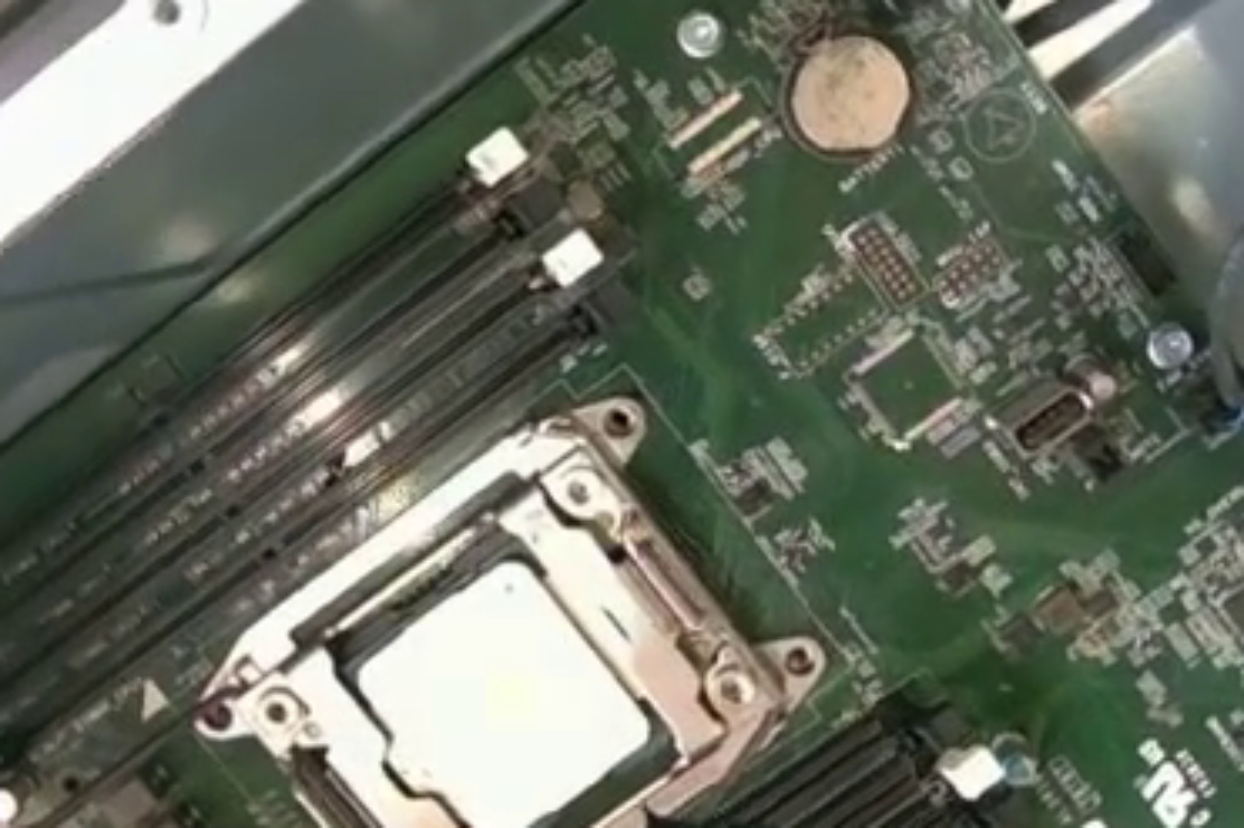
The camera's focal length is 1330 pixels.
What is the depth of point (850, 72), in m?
0.228
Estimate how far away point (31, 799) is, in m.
0.254
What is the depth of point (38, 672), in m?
0.249
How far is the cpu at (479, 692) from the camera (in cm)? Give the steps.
True span ≈ 4.5 cm
Edge pixels: (419, 615), (569, 805)
Span in the image = sqrt((569 - 419)^2 + (805 - 615)^2) = 242 px
Distance from the camera = focal length * true span / span in the image = 1330 * 4.5 / 242 = 24.7 cm
